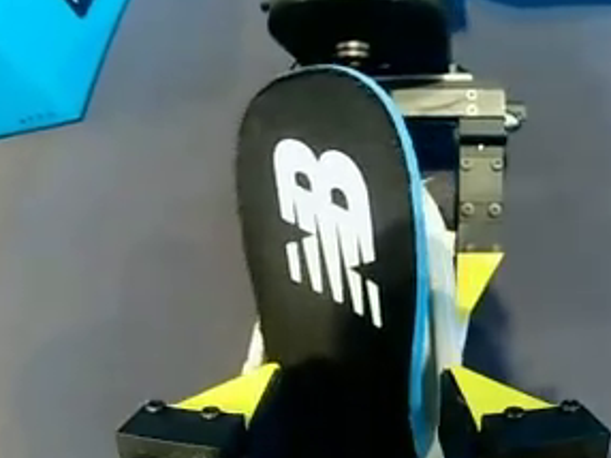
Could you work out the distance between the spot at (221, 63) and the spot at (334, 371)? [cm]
26.5 centimetres
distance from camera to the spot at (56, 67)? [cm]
31.3 centimetres
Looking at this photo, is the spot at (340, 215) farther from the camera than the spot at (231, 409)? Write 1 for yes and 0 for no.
1
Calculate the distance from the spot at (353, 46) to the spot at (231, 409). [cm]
12.7 centimetres
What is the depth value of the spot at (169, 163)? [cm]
30.9 centimetres
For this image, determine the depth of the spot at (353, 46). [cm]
15.5 centimetres
